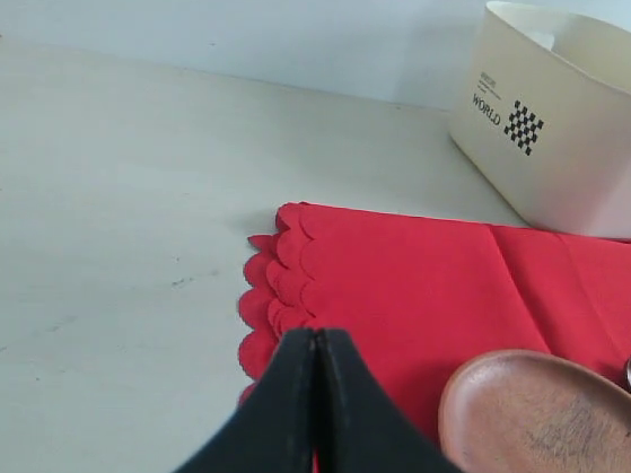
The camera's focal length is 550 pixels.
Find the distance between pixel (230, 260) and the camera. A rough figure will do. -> Approx. 39 centimetres.
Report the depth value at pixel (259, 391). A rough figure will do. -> Approx. 9 centimetres.
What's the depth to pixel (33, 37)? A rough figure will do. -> Approx. 60 centimetres.
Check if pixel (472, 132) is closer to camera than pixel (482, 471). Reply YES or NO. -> NO.
